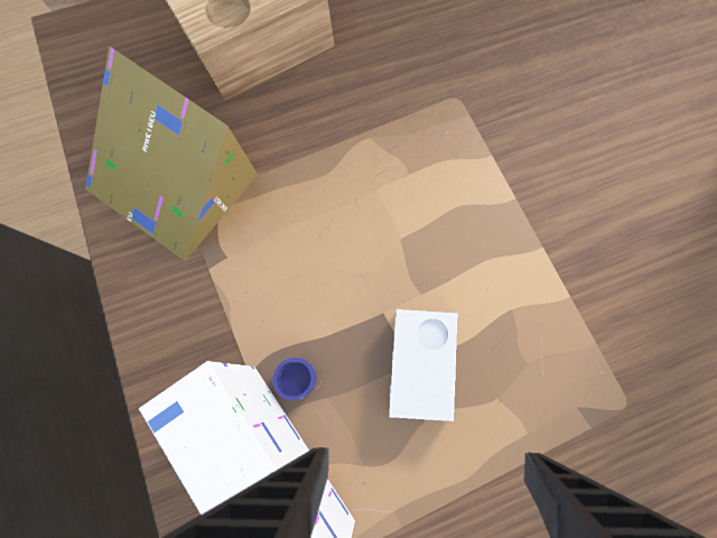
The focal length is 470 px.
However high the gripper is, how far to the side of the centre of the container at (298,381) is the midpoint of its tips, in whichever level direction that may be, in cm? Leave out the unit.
9.0
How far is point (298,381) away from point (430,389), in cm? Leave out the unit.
10.5
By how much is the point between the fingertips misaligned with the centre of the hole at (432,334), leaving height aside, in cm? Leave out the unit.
6.6
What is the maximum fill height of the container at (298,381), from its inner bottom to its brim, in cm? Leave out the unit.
1.1
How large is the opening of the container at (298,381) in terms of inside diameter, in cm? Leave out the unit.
2.6
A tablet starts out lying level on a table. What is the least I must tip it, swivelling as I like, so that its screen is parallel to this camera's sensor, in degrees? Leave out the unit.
14
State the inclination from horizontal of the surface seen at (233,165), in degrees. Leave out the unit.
90
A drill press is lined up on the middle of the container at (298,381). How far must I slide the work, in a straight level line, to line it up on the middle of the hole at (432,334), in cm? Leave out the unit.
11.0
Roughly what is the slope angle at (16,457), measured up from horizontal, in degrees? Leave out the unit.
90
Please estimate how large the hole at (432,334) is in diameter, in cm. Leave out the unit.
2.3
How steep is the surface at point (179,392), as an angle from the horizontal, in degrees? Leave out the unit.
0
